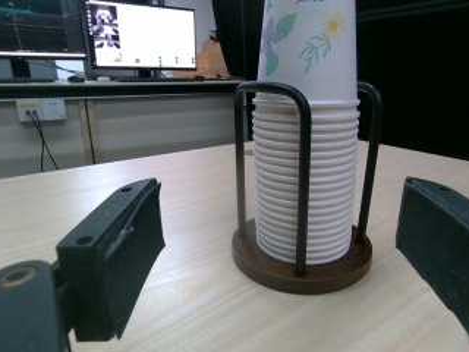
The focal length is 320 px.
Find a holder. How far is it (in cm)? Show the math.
Pixel: (326, 277)
Edges: (304, 294), (308, 103)
Size in the image = sqrt((308 - 304)^2 + (294 - 103)^2) = 191 px
Physical size ≈ 11.9 cm
Depth = focal length * physical size / size in the image = 320 * 11.9 / 191 = 19.9 cm
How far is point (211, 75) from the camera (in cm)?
207.2
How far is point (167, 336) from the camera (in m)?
0.172
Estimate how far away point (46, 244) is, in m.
0.260
